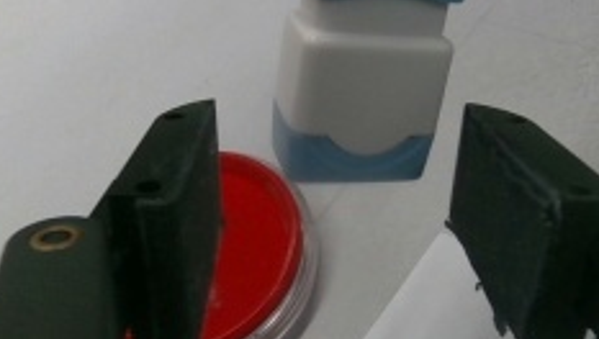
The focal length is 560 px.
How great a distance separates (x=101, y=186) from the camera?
221 millimetres

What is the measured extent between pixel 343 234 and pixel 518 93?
85 millimetres

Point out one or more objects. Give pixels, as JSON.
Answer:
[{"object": "blue-and-white stamp", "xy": [371, 47]}]

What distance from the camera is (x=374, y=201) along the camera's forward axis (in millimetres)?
189

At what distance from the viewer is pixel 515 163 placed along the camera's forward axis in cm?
9.1

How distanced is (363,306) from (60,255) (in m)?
0.108

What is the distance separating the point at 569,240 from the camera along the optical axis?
3.13 inches

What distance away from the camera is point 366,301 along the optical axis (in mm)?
166

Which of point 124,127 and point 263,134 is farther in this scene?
point 124,127

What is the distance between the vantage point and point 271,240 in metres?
0.172

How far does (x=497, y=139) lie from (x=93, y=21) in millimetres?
258

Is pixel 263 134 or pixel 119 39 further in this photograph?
pixel 119 39

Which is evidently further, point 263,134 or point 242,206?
point 263,134

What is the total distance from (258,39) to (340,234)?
115 millimetres

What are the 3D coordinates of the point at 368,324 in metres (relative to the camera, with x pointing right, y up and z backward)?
(0.020, -0.046, -0.161)

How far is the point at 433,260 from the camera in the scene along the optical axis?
170 mm

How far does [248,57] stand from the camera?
25.2 centimetres

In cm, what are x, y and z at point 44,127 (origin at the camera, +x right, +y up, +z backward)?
(-11.5, 1.9, -25.2)
